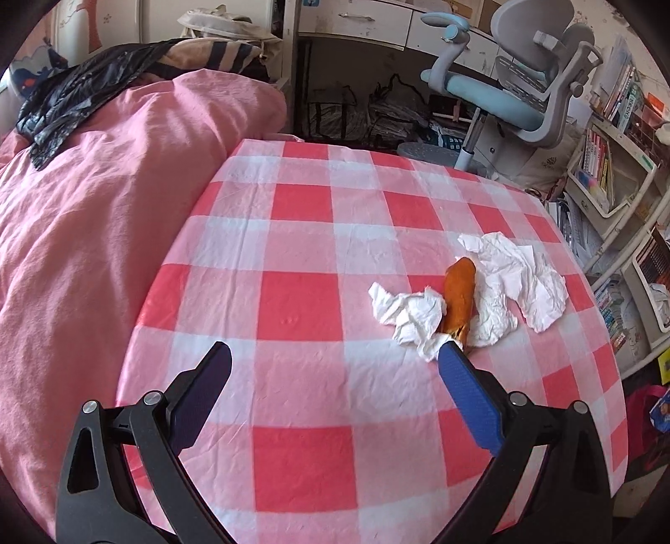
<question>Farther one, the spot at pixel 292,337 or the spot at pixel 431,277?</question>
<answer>the spot at pixel 431,277</answer>
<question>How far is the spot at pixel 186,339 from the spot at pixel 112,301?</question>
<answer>69 millimeters</answer>
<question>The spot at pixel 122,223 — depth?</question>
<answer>157 millimeters</answer>
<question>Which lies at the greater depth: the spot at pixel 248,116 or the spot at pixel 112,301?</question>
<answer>the spot at pixel 248,116</answer>
